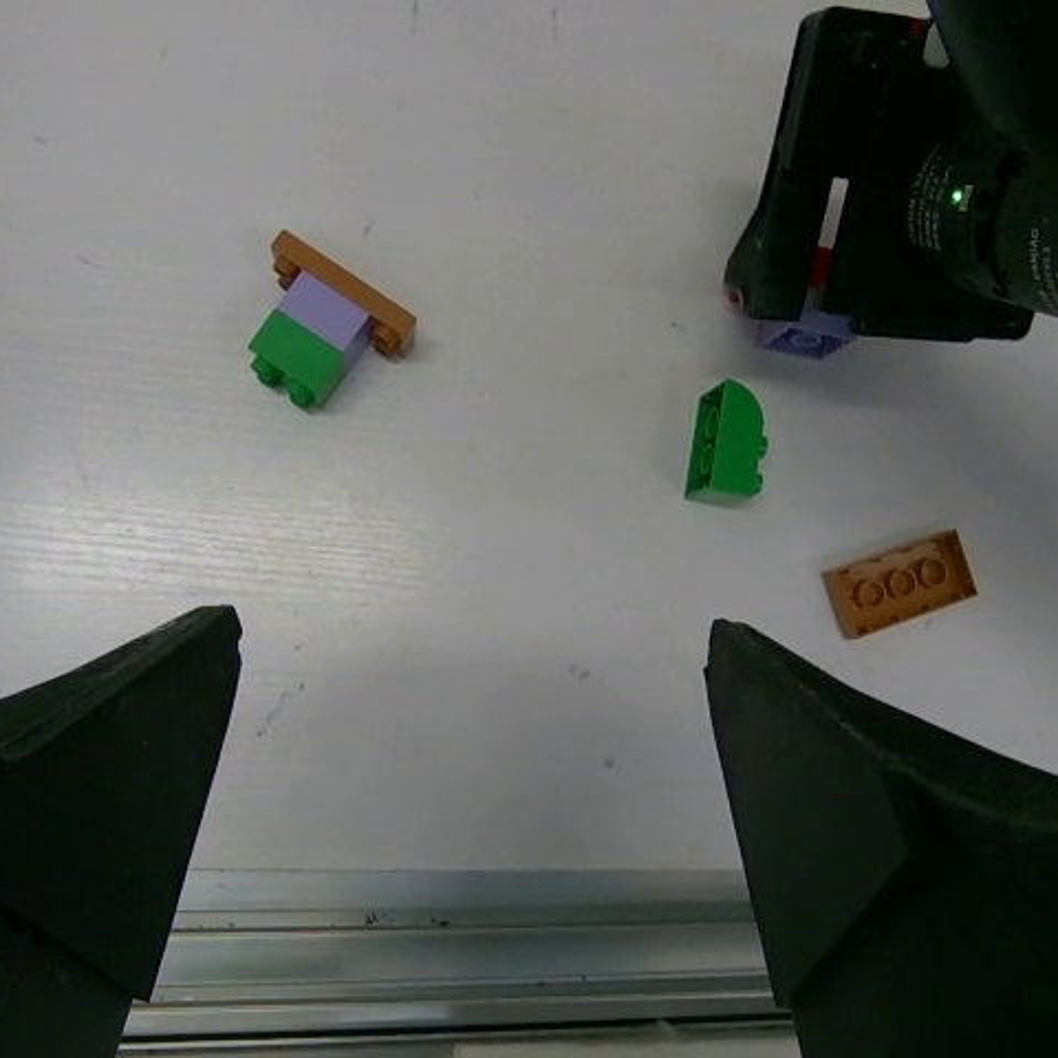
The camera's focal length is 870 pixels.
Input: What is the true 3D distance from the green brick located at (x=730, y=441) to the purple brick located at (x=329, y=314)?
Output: Roughly 16.9 cm in a straight line.
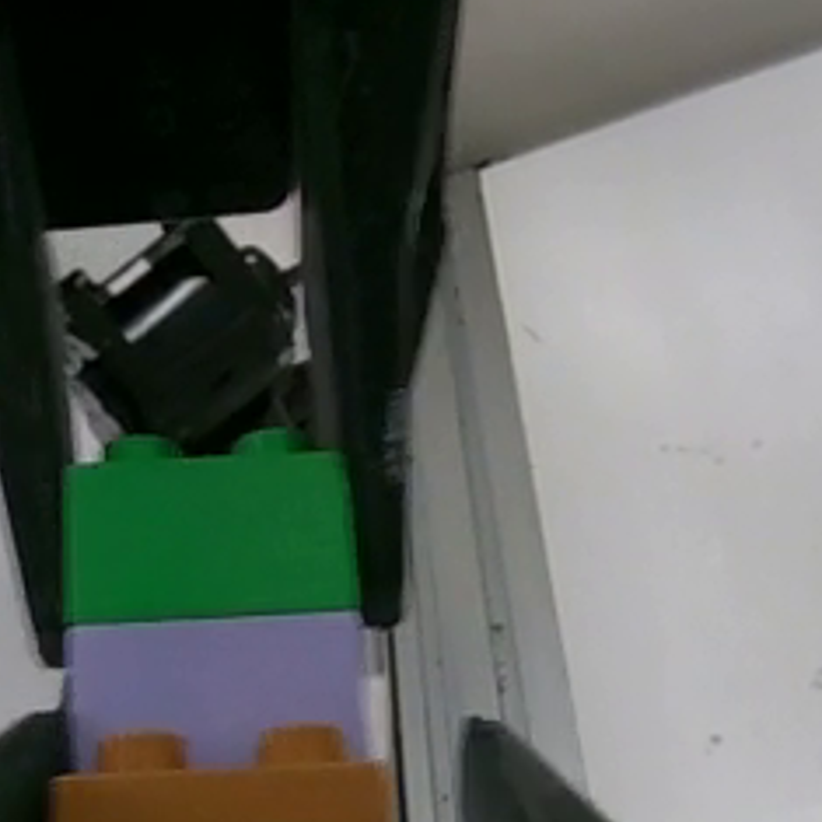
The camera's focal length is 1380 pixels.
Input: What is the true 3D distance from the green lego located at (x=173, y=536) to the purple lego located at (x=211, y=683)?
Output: Roughly 1.8 cm in a straight line.
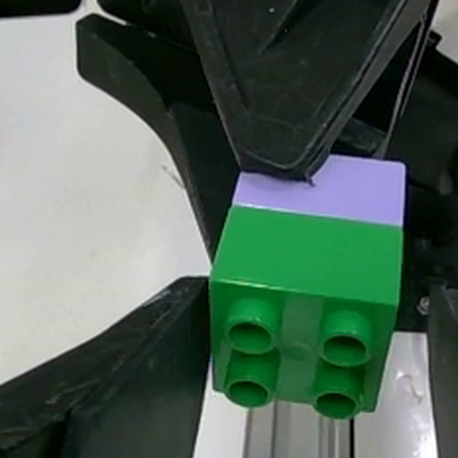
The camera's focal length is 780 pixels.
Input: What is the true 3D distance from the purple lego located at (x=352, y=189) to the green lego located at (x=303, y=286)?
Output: Roughly 2.6 cm in a straight line.
